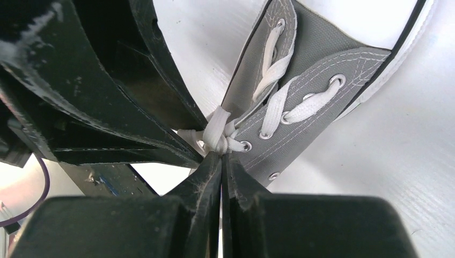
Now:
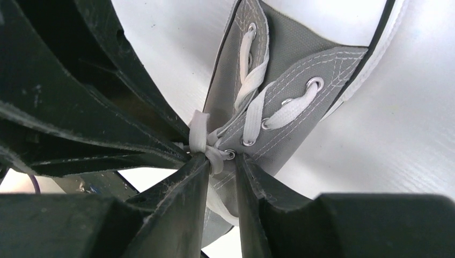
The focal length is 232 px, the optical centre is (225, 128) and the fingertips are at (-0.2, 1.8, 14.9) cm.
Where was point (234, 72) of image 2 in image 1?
[257, 66]
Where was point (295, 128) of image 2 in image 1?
[313, 123]
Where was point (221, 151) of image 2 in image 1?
[237, 141]
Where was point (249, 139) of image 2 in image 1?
[266, 132]
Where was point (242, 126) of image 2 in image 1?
[262, 118]
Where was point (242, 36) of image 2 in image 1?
[270, 31]
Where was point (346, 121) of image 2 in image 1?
[362, 120]
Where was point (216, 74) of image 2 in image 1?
[240, 67]
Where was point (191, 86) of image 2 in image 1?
[211, 81]
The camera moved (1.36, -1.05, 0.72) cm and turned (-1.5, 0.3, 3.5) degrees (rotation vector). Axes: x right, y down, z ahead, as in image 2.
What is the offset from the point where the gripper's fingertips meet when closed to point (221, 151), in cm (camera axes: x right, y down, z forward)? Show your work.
Match in image 1: (237, 141)
Lens distortion: small
Corrected for the turn = (237, 141) rotated by (1.5, -0.3, -3.5) degrees = (236, 134)
Parallax in y = 134 - 151 = -17 px
Pixels from centre = 134 - 128 = 6 px
Depth = (focal length * move down - pixels from centre * move ahead) / parallax = (232 * (-1.05) - 6 * 0.72) / (-17) = (-243.6 - 4.32) / (-17) = -247.92 / (-17) = 14.6 cm
Right of the camera = (x - centre x) * depth / focal length = (221 - 225) * 14.6 / 232 = -0.3 cm
Down from the camera = (y - centre y) * depth / focal length = (151 - 128) * 14.6 / 232 = 1.4 cm
Offset = (right, down, depth) - fingertips = (-0.3, 1.4, 14.6) - (-0.2, 1.8, 14.9) = (-0.1, -0.4, -0.3) cm
Between the fingers? yes
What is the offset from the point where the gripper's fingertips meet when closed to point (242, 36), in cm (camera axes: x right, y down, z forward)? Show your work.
Match in image 1: (270, 31)
Lens distortion: small
Corrected for the turn = (270, 31) rotated by (1.5, -0.3, -3.5) degrees = (263, 21)
Parallax in x = 263 - 242 = 21 px
Pixels from centre = 263 - 225 = 38 px
Depth = (focal length * move right - pixels from centre * move ahead) / parallax = (232 * 1.36 - 38 * 0.72) / 21 = (315.52 - 27.36) / 21 = 288.16 / 21 = 13.7 cm
Right of the camera = (x - centre x) * depth / focal length = (242 - 225) * 13.7 / 232 = 1.0 cm
Down from the camera = (y - centre y) * depth / focal length = (36 - 128) * 13.7 / 232 = -5.4 cm
Offset = (right, down, depth) - fingertips = (1.0, -5.4, 13.7) - (-0.2, 1.8, 14.9) = (1.2, -7.2, -1.2) cm
Between the fingers? no
